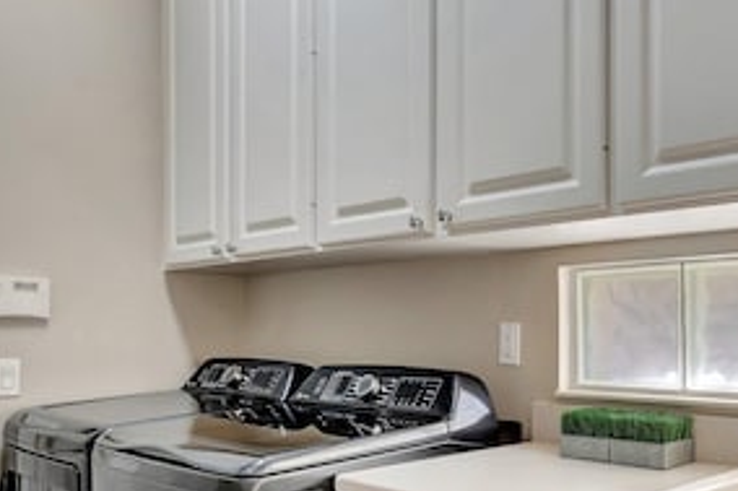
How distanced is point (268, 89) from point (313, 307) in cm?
78

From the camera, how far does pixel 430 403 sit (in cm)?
197

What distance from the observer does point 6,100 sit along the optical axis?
271 centimetres

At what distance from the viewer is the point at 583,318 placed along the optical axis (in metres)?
1.88

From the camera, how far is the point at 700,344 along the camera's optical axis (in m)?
1.63

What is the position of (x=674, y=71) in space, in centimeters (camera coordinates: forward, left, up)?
(129, -55, 31)

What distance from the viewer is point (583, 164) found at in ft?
4.72

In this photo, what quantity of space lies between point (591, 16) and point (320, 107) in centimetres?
90

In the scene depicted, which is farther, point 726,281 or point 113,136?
point 113,136

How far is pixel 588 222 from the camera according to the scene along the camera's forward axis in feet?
4.89

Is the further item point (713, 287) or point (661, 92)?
point (713, 287)

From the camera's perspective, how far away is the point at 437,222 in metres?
1.76

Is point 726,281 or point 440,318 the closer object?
point 726,281

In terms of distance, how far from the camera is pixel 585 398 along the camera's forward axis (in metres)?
1.81

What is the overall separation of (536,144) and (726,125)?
16.2 inches

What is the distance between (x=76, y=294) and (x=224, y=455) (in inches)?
52.6

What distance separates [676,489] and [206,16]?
2.17 metres

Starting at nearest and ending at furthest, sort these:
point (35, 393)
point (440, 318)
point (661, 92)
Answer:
point (661, 92) → point (440, 318) → point (35, 393)

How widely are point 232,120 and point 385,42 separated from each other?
30.1 inches

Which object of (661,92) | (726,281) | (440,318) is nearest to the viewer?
(661,92)

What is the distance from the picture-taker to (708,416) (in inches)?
59.7

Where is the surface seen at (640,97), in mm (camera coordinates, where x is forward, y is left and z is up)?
(1347, -504, 273)

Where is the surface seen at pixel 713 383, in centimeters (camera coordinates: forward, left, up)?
(159, -80, -31)
